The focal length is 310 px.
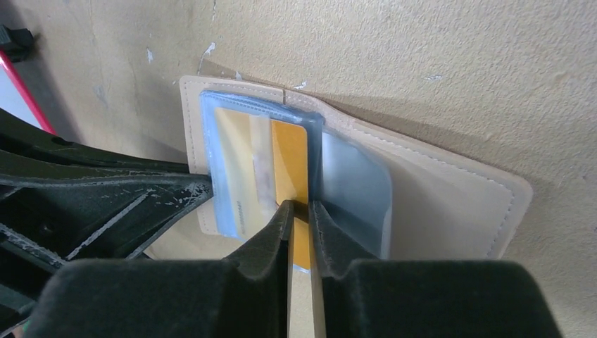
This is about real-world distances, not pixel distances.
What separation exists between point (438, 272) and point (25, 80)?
0.41 m

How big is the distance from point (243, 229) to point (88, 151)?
94mm

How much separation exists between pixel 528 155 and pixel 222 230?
160 mm

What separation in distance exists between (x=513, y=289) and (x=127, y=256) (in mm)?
183

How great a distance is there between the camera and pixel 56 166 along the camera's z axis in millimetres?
143

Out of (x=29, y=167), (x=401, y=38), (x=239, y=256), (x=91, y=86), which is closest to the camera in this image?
(x=239, y=256)

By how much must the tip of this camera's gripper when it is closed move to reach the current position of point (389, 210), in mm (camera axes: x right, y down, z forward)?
(38, 0, -20)

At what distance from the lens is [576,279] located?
106 mm

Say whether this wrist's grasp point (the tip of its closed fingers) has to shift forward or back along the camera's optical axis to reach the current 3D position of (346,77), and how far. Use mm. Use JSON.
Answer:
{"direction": "back", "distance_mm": 29}

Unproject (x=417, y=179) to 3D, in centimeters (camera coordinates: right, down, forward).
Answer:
(4.5, 0.2, 12.2)

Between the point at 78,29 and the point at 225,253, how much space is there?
19.1 centimetres

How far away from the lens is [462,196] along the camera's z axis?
115 mm

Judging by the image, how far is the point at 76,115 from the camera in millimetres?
276

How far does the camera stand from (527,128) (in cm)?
9.5

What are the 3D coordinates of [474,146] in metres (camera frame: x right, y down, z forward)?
(0.059, -0.010, 0.106)

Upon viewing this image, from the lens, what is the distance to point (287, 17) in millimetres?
123

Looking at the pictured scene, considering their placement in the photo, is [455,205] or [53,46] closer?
[455,205]

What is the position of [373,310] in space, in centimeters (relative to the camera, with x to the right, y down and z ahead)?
(0.7, 1.4, 3.1)

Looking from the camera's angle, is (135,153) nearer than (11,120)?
No

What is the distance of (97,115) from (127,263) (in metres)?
0.27

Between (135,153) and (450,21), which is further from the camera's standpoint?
(135,153)

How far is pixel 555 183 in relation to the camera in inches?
3.81

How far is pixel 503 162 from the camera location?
103mm

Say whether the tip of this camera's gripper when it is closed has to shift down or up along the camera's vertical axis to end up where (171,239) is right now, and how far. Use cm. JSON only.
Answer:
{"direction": "down", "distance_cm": 4.4}

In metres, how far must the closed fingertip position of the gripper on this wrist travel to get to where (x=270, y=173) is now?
0.02

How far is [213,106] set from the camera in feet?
0.49

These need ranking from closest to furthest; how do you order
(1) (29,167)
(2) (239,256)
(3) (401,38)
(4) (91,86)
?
(2) (239,256), (3) (401,38), (1) (29,167), (4) (91,86)
